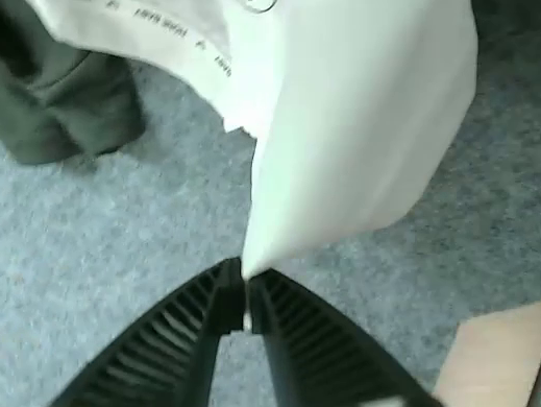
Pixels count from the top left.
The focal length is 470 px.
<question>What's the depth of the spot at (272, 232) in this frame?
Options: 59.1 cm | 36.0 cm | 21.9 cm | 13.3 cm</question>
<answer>13.3 cm</answer>
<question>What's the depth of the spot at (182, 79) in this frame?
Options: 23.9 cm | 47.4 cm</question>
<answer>23.9 cm</answer>
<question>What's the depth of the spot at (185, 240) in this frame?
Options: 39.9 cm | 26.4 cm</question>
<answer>26.4 cm</answer>
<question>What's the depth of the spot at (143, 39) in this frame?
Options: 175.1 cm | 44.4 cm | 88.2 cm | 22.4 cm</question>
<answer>22.4 cm</answer>
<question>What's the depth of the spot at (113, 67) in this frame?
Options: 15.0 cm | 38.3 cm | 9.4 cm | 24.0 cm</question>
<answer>24.0 cm</answer>
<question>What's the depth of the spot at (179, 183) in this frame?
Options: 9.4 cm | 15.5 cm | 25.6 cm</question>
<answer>25.6 cm</answer>
